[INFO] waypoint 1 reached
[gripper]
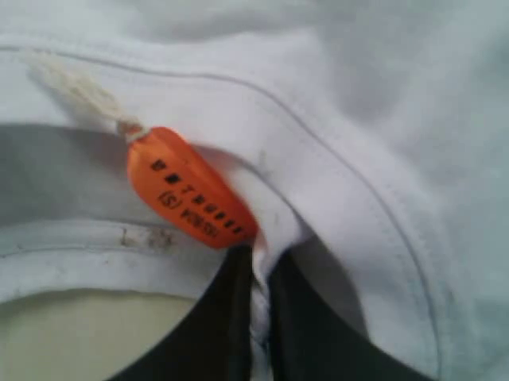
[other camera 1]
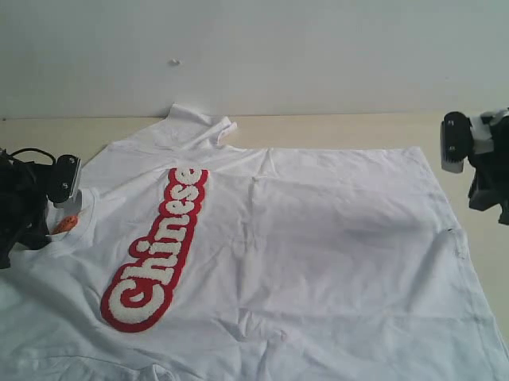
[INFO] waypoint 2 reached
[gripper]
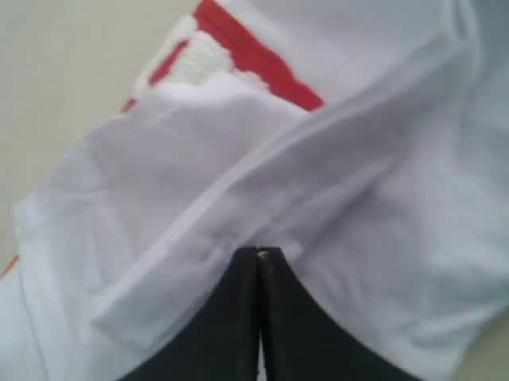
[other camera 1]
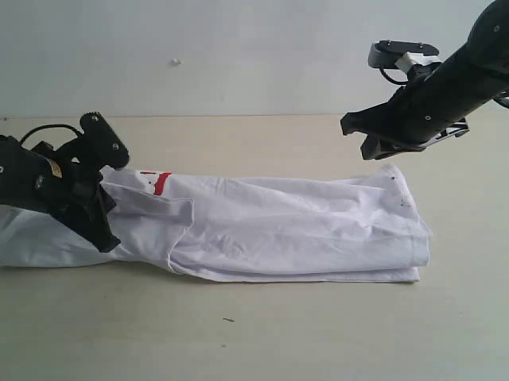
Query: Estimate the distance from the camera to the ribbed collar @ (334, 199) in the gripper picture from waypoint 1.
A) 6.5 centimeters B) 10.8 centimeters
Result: B
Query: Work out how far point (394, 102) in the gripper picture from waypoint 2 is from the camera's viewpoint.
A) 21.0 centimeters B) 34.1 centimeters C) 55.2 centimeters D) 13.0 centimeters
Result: D
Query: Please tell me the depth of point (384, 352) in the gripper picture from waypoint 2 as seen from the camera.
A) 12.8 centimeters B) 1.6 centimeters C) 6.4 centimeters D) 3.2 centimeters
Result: A
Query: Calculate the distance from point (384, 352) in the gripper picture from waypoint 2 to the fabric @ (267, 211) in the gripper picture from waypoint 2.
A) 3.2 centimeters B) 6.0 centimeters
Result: B
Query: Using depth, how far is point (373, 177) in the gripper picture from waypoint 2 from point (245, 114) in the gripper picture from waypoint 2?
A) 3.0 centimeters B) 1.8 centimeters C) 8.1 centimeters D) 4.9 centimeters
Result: D
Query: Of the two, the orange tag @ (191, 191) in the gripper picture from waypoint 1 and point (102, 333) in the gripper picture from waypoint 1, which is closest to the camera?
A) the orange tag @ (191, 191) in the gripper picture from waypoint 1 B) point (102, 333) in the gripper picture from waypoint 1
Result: A
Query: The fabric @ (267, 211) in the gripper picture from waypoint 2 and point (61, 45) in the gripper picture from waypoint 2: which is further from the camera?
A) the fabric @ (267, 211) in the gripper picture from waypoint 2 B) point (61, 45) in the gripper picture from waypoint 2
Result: B
